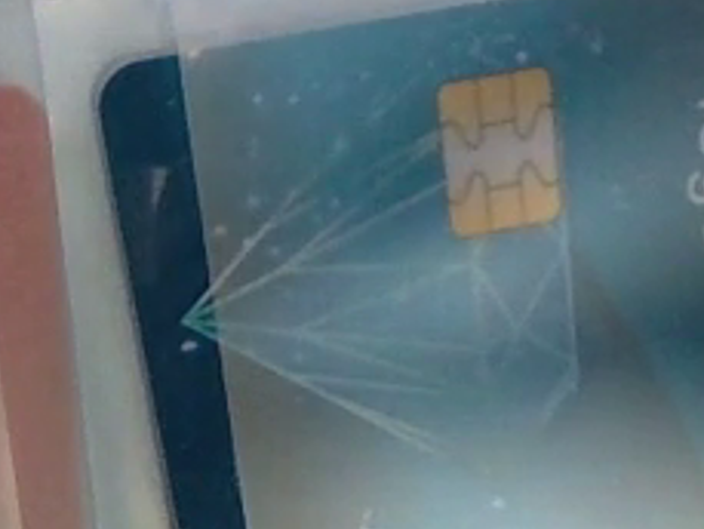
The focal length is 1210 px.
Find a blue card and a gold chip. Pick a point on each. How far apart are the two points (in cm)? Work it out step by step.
Blue card: at (484, 269), depth: about 8.9 cm
Gold chip: at (496, 118), depth: about 8.6 cm
Gap in the image plane: about 1.1 cm
Depth gap = 8.9 - 8.6 = 0.3 cm
Total distance = sqrt(gap in the image plane^2 + depth gap^2) = sqrt(1.1^2 + 0.3^2) = 1.1 cm
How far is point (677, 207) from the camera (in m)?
0.09
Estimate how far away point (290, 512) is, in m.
0.09
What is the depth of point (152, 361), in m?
0.08
